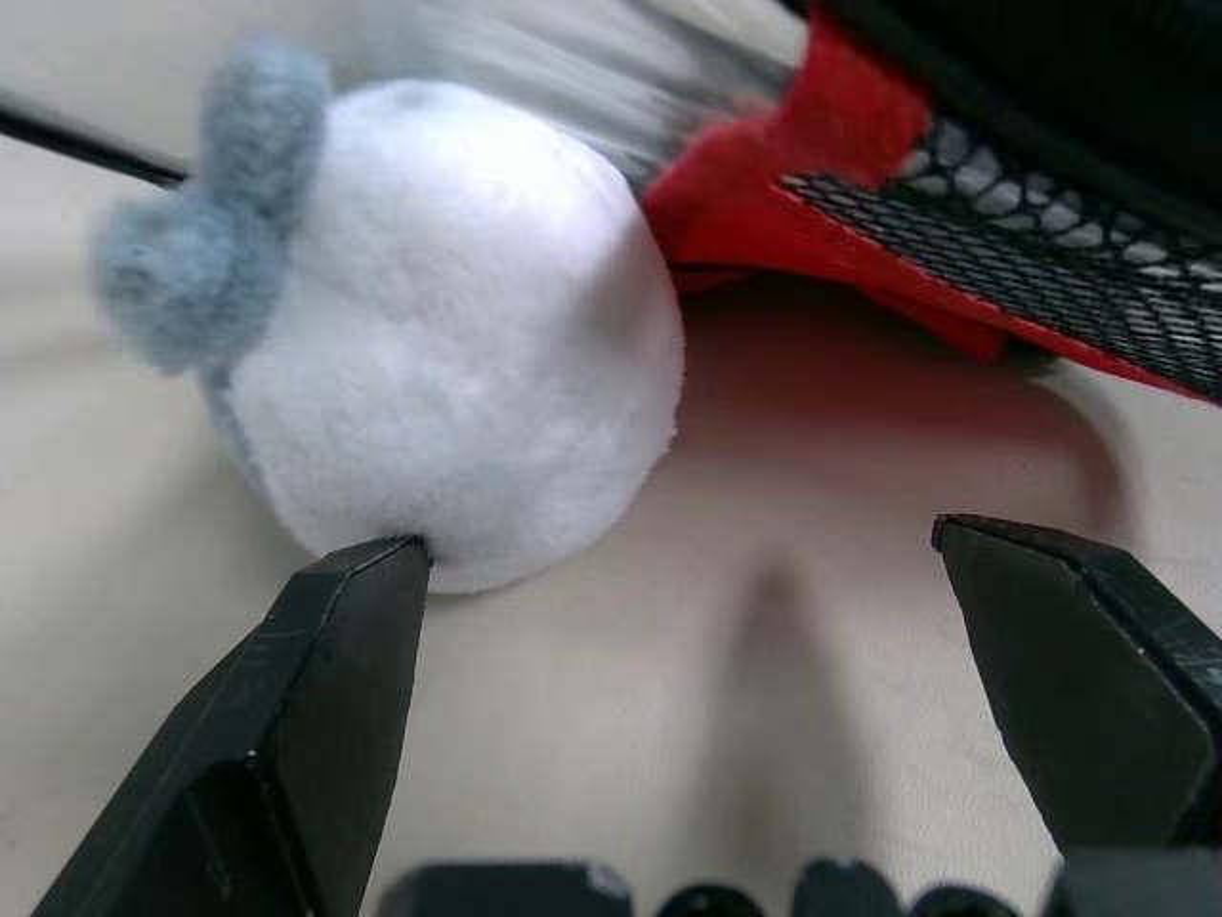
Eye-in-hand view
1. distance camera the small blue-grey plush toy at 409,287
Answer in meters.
The small blue-grey plush toy at 409,287 sits about 0.090 m away.
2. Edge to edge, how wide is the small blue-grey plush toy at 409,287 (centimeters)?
About 7.3 cm across.
